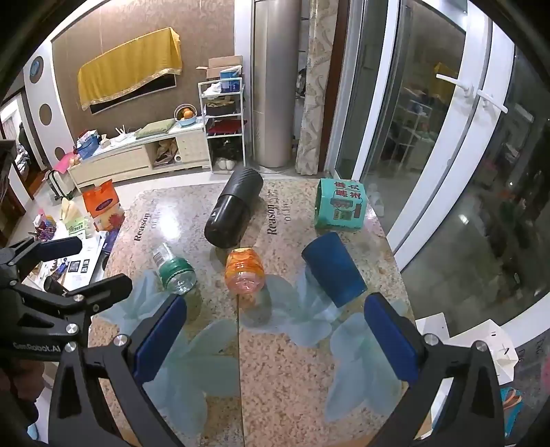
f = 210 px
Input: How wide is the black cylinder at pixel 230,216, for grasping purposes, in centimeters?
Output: 7.2 cm.
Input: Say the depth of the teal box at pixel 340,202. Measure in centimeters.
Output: 37.2 cm.
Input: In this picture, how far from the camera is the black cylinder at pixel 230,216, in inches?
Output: 14.9 in.
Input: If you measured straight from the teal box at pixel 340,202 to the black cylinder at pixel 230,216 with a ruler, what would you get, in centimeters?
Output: 20.4 cm.
